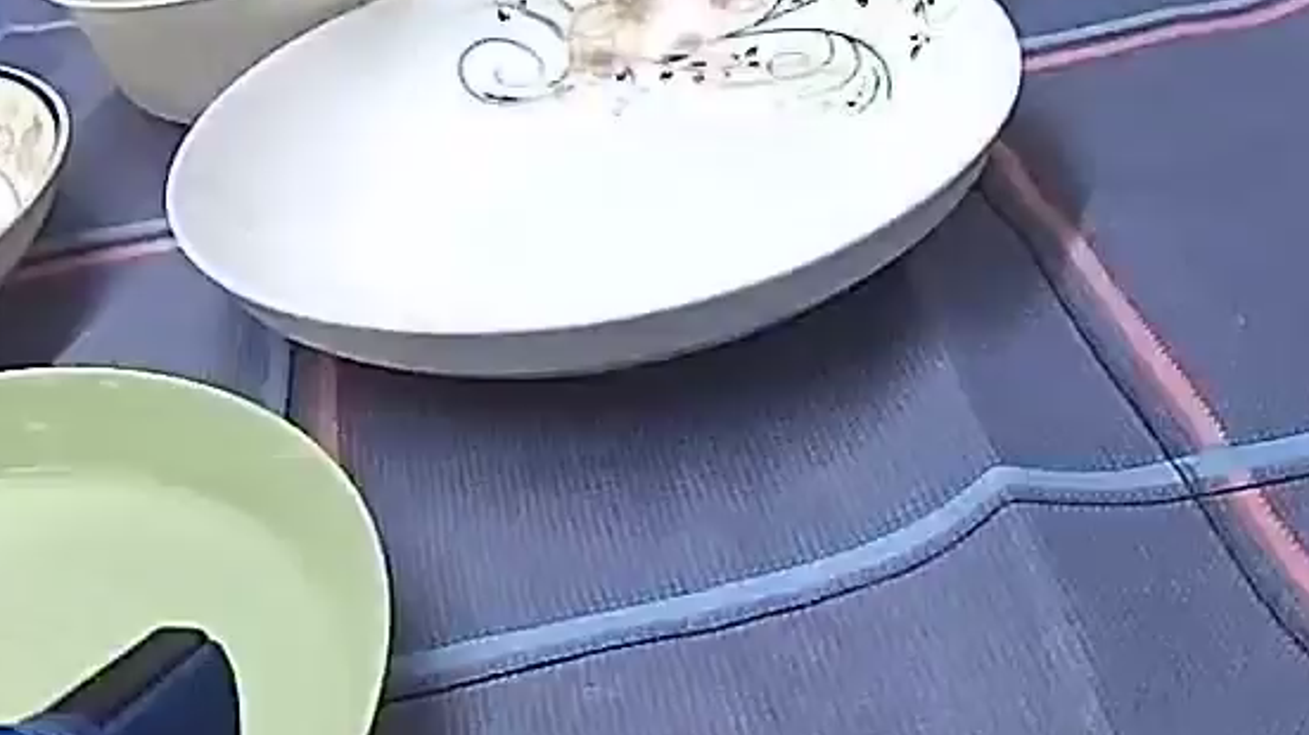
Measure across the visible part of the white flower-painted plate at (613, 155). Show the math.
Physical size ≈ 17.0 cm
Edge pixels: (175, 235), (1017, 79)
Apparent size = √((1017 − 175)² + (235 − 79)²) = 856 px
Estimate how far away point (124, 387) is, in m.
0.301
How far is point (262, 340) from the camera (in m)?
0.351
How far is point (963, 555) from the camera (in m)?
0.267
